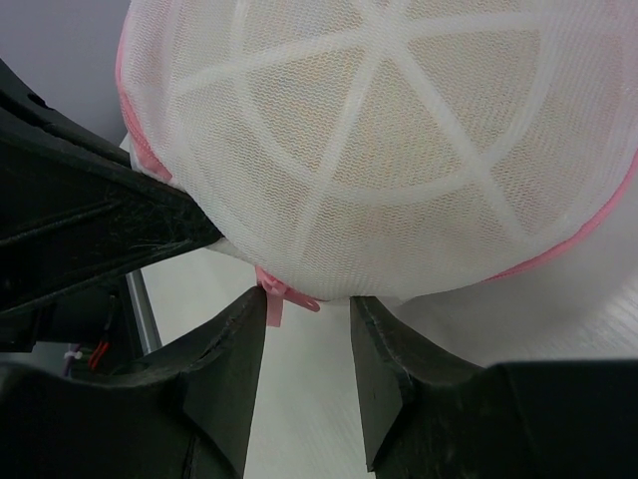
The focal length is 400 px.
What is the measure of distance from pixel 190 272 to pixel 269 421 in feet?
0.518

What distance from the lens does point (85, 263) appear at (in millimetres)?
128

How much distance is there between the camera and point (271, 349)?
251mm

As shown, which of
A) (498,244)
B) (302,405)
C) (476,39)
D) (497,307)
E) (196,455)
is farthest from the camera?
(302,405)

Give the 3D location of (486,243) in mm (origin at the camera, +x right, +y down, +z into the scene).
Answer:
(48, -1, 114)

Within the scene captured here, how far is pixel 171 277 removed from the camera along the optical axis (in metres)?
0.363

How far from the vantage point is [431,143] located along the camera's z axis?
0.100m

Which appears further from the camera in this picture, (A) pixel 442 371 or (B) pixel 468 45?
(B) pixel 468 45

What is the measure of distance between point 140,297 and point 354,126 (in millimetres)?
350

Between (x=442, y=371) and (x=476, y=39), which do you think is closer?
(x=442, y=371)

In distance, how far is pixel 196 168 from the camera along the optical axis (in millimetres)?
112

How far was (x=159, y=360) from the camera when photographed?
79 mm

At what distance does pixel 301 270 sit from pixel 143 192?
0.058 metres

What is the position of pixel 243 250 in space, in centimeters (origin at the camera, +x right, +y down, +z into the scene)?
(-2.3, 0.1, 12.1)

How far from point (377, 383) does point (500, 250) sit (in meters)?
0.061

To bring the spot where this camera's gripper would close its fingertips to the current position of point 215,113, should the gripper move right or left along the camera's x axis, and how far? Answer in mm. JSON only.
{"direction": "left", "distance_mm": 23}

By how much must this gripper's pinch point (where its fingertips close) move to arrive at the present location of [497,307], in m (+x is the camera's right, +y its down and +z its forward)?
(0.083, 0.007, 0.022)

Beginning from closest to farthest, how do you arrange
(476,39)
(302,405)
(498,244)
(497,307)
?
(476,39)
(498,244)
(497,307)
(302,405)

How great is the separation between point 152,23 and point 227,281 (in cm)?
22.0

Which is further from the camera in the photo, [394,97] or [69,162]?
[69,162]

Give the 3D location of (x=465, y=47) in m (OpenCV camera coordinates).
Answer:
(0.035, -0.048, 0.093)

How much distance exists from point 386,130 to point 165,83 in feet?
0.201

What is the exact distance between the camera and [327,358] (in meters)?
0.222

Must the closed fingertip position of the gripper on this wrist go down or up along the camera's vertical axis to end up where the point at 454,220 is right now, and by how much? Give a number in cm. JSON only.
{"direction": "up", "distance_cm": 2.7}

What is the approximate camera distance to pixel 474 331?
0.572 ft

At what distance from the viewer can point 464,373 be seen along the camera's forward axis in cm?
6.7

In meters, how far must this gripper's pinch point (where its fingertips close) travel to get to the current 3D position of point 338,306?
0.081
